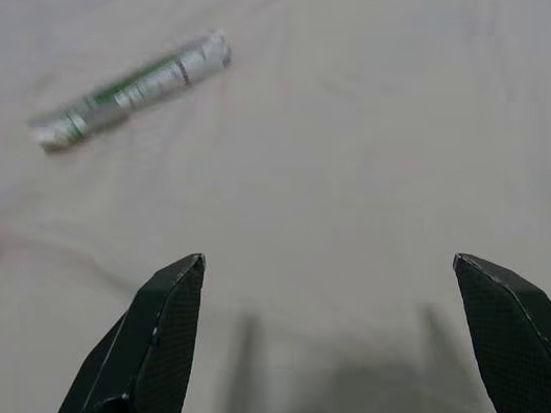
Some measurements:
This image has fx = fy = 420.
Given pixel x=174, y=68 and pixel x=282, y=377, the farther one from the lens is pixel x=174, y=68.
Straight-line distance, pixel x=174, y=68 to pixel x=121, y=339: 0.285 metres.
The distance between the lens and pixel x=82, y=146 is 0.310 metres.
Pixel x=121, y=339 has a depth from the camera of 0.075 metres.
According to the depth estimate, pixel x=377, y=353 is 0.170 metres from the camera.
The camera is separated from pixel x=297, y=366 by 0.175 metres.
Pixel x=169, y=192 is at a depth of 0.259 metres.
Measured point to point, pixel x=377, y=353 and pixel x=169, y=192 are 0.154 metres apart.
